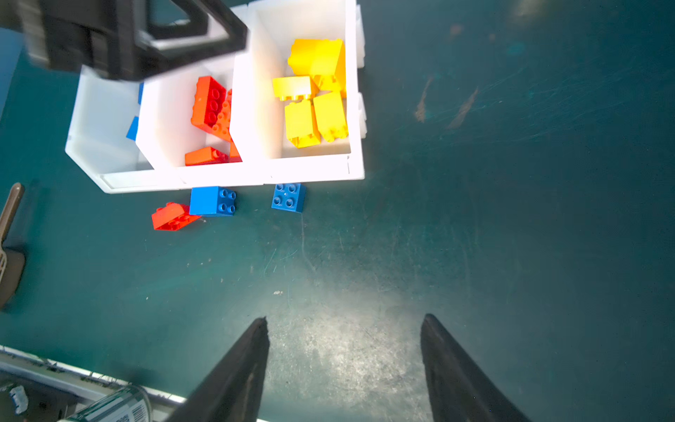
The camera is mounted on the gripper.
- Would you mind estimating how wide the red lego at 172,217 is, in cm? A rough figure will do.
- Roughly 5 cm.
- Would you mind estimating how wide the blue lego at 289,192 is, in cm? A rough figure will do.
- Roughly 4 cm.
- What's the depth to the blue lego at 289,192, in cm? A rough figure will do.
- About 28 cm.
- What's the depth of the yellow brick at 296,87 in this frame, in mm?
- Estimated at 282 mm.
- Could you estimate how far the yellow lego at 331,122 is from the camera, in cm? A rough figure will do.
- Estimated at 27 cm.
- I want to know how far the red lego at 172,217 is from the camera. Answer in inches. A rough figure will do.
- I'd say 12 in.
